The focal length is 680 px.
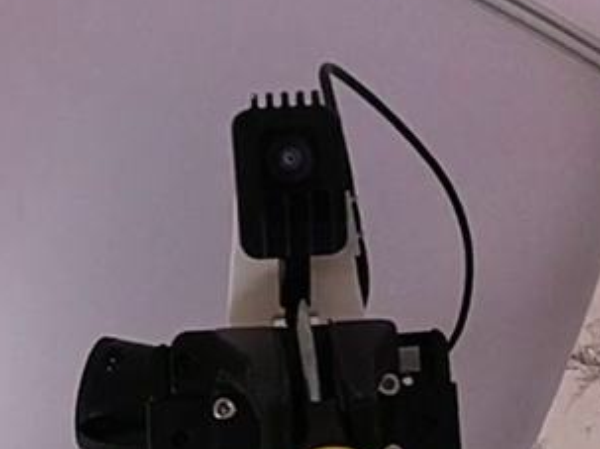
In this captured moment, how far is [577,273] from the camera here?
0.817 meters

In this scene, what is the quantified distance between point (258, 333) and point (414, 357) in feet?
0.215

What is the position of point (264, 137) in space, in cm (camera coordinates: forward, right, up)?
(22.1, -1.1, 2.8)

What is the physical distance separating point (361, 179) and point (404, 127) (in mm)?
83

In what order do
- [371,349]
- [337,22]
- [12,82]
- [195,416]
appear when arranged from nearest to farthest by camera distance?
[371,349]
[195,416]
[12,82]
[337,22]

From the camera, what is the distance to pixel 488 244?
0.802 m

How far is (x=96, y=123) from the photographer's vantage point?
2.439 ft

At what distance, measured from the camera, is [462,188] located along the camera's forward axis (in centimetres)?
80.3

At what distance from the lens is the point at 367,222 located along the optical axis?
2.563 feet

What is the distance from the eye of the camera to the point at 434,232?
792mm

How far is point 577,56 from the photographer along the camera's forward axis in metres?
0.835

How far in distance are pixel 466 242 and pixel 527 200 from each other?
99mm

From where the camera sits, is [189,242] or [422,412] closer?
[422,412]

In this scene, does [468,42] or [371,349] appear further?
[468,42]

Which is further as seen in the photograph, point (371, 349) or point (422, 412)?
point (422, 412)

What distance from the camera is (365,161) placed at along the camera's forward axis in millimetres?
786

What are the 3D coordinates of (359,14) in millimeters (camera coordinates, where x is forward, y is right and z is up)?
(799, 73, 253)

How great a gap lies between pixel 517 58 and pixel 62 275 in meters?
0.613

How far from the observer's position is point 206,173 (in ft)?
2.490

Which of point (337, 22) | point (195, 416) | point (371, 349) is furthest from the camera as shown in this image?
point (337, 22)

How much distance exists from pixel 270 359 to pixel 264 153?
74mm

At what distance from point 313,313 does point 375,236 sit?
0.558 meters

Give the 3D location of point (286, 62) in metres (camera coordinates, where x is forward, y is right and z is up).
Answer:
(0.781, -0.015, 0.189)
